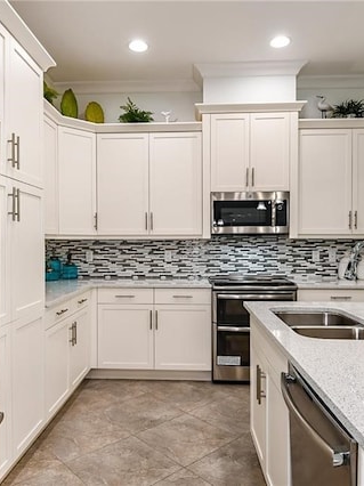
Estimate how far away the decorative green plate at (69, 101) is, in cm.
356.7
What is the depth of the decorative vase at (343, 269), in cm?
374.6
